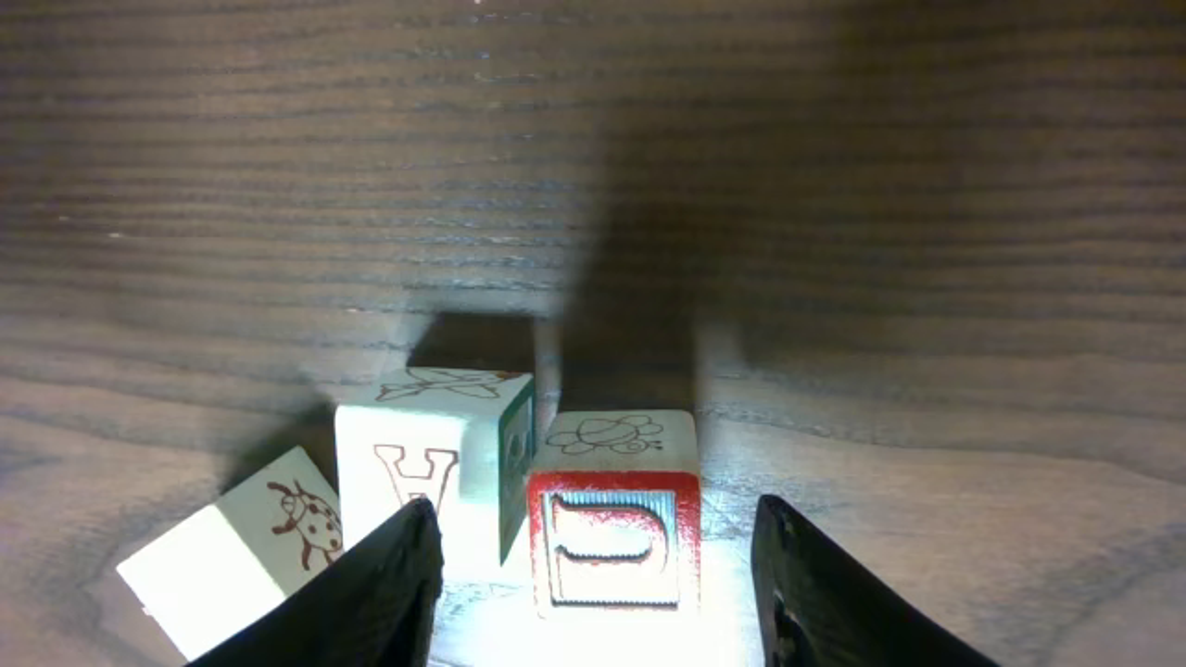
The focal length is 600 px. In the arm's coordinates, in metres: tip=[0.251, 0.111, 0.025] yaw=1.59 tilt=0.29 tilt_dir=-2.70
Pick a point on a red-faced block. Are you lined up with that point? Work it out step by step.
Red-faced block: pixel (612, 540)
Where the gripper would land: (592, 528)
Offset right in the picture ≈ 0.004 m
Offset up in the picture ≈ -0.002 m
Picture right, in the arm's axes = (cos(yaw), sin(yaw)) = (cos(1.59), sin(1.59)) = (-0.019, 1.000)
Picture up, in the arm's axes = (-sin(yaw), cos(yaw)) = (-1.000, -0.019)
Move = offset right × picture right + offset up × picture up = 0.004 × (-0.019, 1.000) + (-0.002) × (-1.000, -0.019) = (0.002, 0.004) m
New position = tip + move = (0.251, 0.111) + (0.002, 0.004) = (0.253, 0.115) m
Distance to move = √(0.002² + 0.004²) = 0.004 m
Lined up (within 0.02 m)? 0.004 < 0.02, so yes
